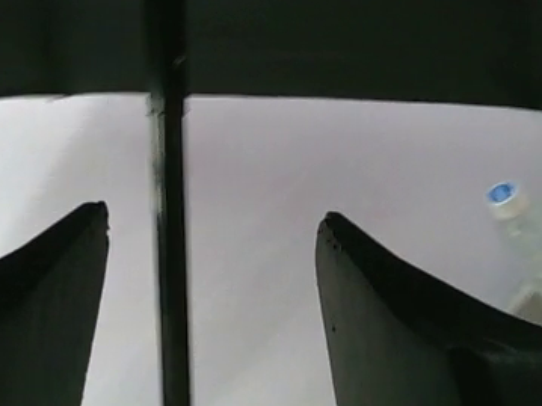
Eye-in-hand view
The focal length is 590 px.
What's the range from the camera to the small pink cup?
Not visible.
